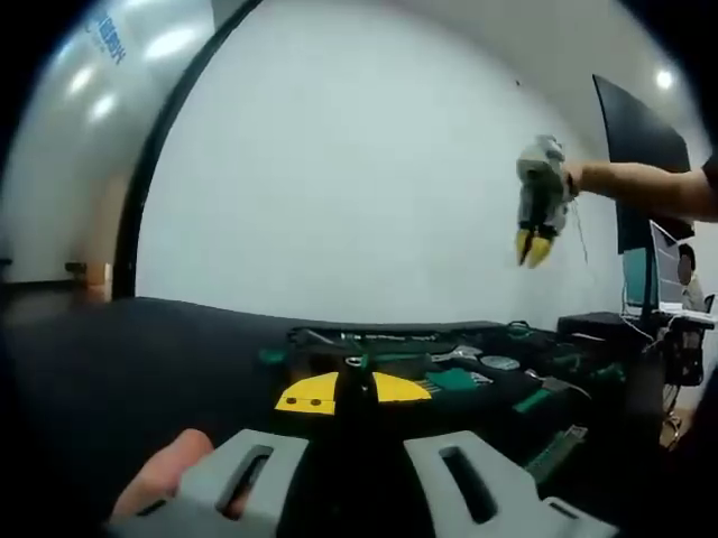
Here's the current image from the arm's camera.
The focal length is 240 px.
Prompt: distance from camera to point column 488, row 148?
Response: About 84.5 cm

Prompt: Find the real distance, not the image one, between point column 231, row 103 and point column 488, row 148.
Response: About 102.0 cm

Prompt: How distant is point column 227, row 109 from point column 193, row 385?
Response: About 77.2 cm

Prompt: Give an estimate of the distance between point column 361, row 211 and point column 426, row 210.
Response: About 22.2 cm

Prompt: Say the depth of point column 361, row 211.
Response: About 66.8 cm

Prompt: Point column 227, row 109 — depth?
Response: About 53.0 cm

